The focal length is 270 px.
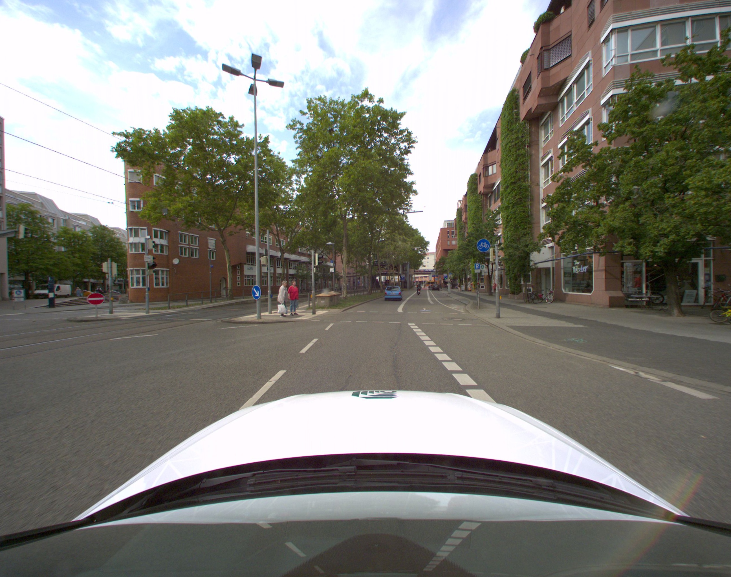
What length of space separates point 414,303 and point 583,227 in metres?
11.8

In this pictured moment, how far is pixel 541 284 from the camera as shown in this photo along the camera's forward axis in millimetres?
23429

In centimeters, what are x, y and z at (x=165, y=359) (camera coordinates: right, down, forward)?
(-433, 151, 578)

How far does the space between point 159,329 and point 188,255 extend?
110 ft

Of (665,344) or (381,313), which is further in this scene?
(381,313)

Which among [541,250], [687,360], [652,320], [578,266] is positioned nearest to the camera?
[687,360]

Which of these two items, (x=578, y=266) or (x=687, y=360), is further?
(x=578, y=266)

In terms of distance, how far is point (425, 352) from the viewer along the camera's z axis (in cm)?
626

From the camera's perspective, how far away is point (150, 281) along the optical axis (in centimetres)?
3319

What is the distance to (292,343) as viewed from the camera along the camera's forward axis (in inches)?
279

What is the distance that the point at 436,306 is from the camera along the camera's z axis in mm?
19256

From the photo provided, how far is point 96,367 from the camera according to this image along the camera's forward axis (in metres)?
5.17

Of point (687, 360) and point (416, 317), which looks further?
point (416, 317)

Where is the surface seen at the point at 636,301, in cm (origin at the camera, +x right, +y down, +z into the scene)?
(1558, 87, 1602)

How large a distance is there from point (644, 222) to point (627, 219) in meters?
0.53

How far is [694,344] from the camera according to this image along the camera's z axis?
6649mm

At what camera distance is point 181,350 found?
662 centimetres

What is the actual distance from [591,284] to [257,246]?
2047 inches

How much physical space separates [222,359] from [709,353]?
403 inches

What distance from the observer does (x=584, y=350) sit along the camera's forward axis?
6296mm

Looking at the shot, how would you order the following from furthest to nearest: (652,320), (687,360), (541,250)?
(541,250), (652,320), (687,360)

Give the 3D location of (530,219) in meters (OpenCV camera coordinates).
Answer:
(13.67, -5.67, 23.41)

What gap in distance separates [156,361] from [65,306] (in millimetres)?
35763
